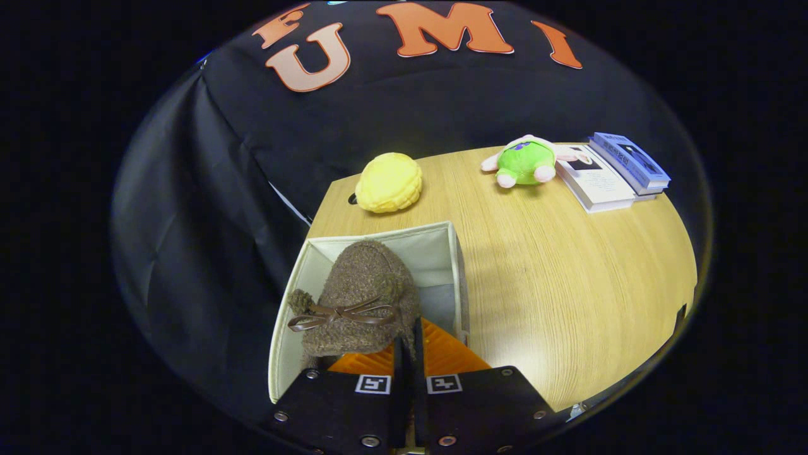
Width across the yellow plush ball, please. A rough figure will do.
around 138 millimetres
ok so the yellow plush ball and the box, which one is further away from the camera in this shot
the yellow plush ball
